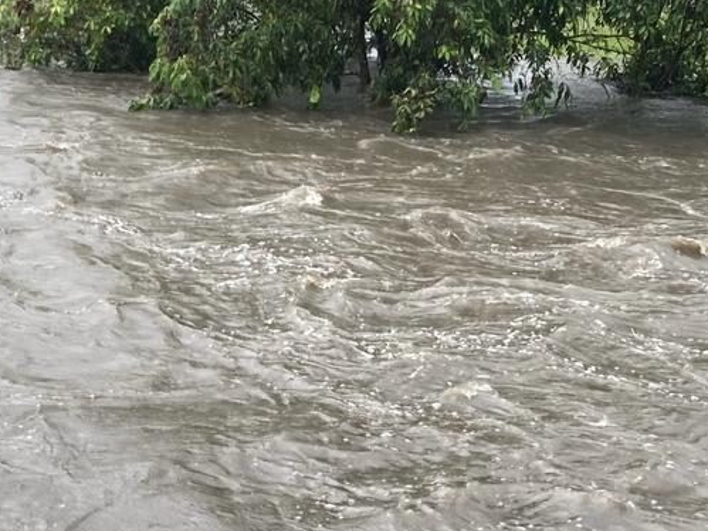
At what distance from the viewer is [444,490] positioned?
700 centimetres

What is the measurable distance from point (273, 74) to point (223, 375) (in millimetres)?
8883

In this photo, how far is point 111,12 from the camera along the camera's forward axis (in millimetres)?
18423

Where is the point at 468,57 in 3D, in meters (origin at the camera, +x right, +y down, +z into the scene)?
(1.24, -2.24, 16.67)

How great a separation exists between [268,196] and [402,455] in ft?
19.7

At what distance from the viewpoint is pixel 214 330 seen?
9315mm

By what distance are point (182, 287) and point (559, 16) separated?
8.35 meters

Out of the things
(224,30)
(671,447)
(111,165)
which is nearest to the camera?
(671,447)

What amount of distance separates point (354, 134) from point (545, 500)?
9.59 m

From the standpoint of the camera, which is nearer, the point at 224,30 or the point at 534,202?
the point at 534,202

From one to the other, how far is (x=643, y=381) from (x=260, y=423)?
92.5 inches

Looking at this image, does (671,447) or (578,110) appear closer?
(671,447)

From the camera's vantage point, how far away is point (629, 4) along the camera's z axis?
1617 centimetres

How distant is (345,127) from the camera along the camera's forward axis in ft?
54.5

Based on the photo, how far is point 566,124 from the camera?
17288mm

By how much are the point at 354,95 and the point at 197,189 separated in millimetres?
5784

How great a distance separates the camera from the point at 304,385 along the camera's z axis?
8377mm

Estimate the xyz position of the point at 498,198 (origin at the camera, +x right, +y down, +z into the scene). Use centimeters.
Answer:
(127, -59, 1349)

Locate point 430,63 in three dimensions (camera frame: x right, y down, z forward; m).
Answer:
(0.83, -2.20, 16.81)

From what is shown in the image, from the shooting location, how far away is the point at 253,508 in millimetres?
6740

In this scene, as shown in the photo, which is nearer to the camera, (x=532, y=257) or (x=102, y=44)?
(x=532, y=257)

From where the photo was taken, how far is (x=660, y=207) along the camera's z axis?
43.9 ft

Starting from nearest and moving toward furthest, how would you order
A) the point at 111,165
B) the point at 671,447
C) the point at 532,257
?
1. the point at 671,447
2. the point at 532,257
3. the point at 111,165
